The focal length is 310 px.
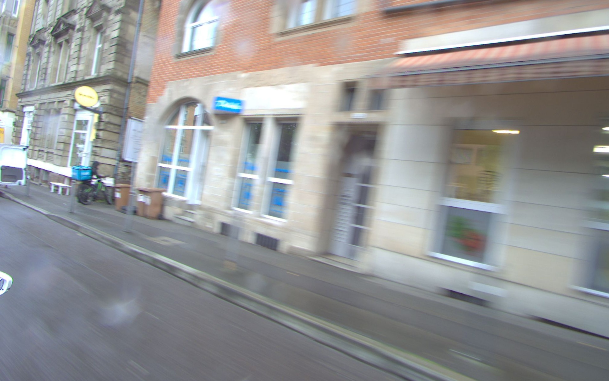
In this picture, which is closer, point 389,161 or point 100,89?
point 389,161

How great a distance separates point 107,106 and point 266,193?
9460mm

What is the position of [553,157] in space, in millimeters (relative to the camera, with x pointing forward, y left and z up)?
(4324, -3425, 558)

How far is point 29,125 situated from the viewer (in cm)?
2026

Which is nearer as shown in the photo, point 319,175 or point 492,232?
point 492,232

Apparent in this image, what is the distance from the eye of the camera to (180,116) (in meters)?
11.0

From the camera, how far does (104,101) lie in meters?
12.9

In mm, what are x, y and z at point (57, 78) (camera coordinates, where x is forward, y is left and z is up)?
(17386, 13784, 6432)

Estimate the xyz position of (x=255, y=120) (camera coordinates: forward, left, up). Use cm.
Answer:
(804, 129, 194)

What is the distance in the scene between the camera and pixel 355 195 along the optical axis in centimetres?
713

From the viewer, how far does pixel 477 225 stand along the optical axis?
5.02 m

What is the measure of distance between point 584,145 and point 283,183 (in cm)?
542

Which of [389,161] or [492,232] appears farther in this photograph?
[389,161]

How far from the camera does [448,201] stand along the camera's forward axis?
5.30m

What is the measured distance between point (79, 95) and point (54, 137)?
6871 millimetres

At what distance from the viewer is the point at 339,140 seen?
6.97 m

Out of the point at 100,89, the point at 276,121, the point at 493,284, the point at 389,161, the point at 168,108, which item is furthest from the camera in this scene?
the point at 100,89

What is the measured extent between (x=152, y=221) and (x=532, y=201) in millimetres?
9107

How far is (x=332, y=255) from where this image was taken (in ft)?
23.8

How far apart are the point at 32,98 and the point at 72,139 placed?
743cm

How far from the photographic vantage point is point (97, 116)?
13.3m

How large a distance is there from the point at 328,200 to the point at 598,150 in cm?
428

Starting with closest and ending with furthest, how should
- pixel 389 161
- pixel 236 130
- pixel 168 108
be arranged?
1. pixel 389 161
2. pixel 236 130
3. pixel 168 108
